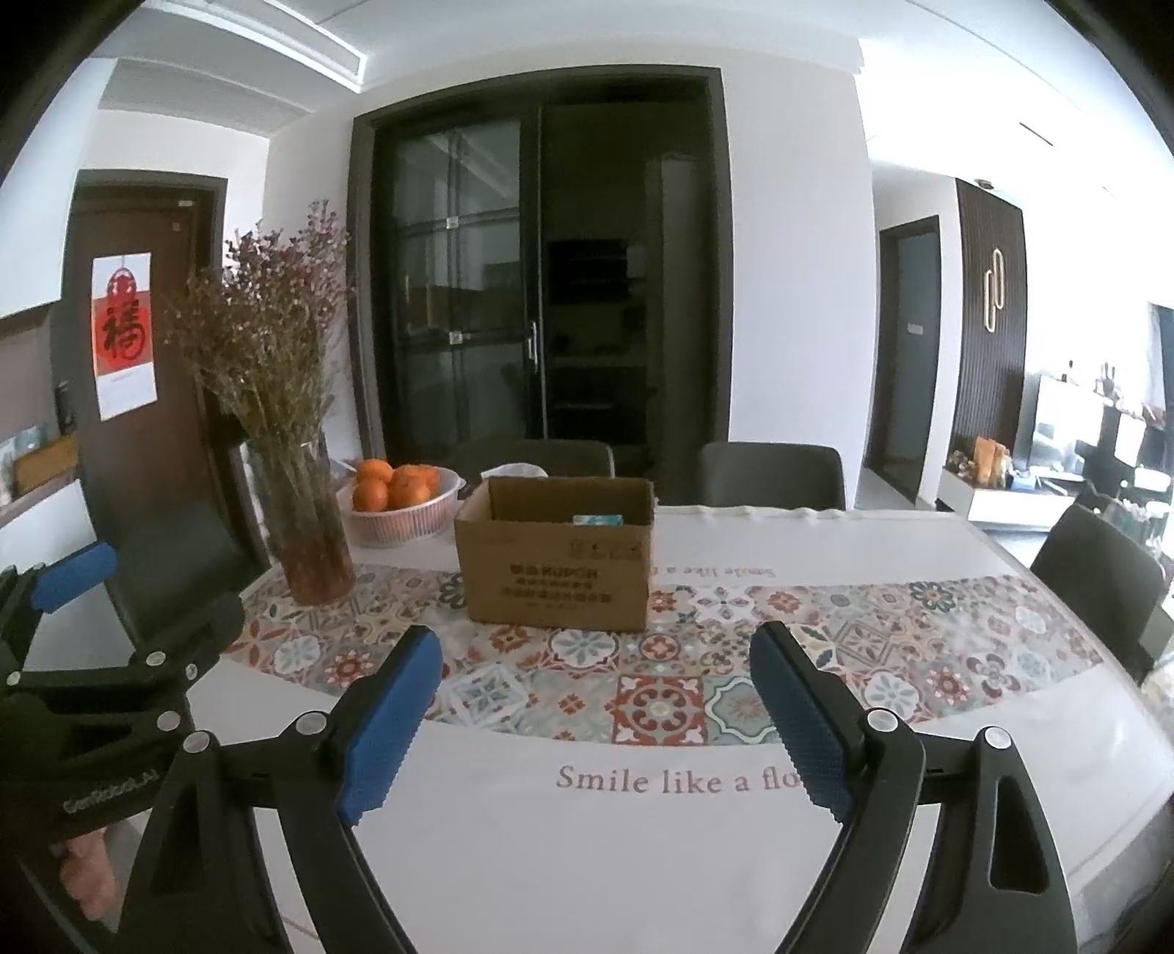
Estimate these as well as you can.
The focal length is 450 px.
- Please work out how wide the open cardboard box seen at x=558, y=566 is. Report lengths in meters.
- I'd put it at 0.232 meters.
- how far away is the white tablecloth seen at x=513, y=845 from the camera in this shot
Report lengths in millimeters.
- Its depth is about 290 millimeters.
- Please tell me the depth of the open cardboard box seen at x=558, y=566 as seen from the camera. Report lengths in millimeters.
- Maybe 522 millimeters.
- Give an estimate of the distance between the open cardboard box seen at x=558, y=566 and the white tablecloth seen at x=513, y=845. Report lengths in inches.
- ~12.3 inches
